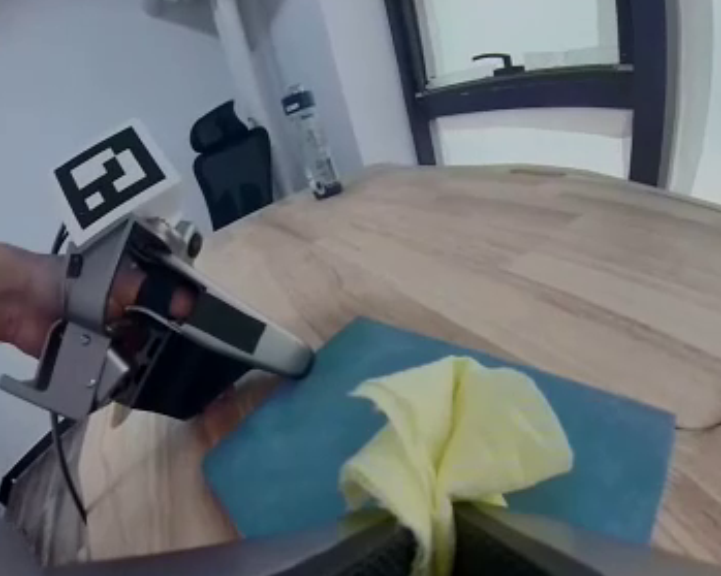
Depth of the surface at (x=550, y=488) from the viewer? Measure in centimetres. Return JSON. -> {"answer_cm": 8.8}
Please determine how far apart the surface at (x=560, y=539) and the surface at (x=213, y=428) are. Measure in centimetres. Return JSON. -> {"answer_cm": 21.7}
What's the distance to the surface at (x=705, y=430) from the camera position? Measure in centimetres. Return JSON. -> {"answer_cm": 7.6}
Quick one: depth of the surface at (x=618, y=490)? Measure in centimetres. Return JSON. -> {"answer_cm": 7.3}
Next, the distance between the surface at (x=705, y=430) and the surface at (x=240, y=172). Measure in centimetres. Return JSON. -> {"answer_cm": 175.9}
If I drew a straight line from the surface at (x=618, y=490) to the surface at (x=426, y=120), how long would it be? Measure in centimetres. Return JSON. -> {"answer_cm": 139.3}
